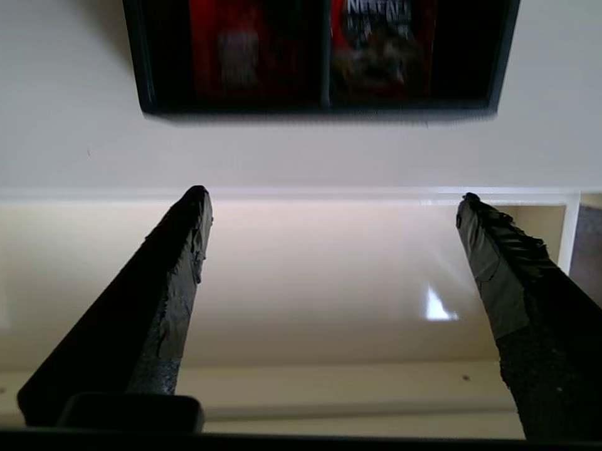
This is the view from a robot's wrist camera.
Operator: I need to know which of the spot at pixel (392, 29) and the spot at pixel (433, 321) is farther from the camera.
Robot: The spot at pixel (433, 321).
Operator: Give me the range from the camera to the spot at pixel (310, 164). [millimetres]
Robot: 232 millimetres.
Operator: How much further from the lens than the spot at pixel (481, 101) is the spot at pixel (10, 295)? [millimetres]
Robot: 192 millimetres.
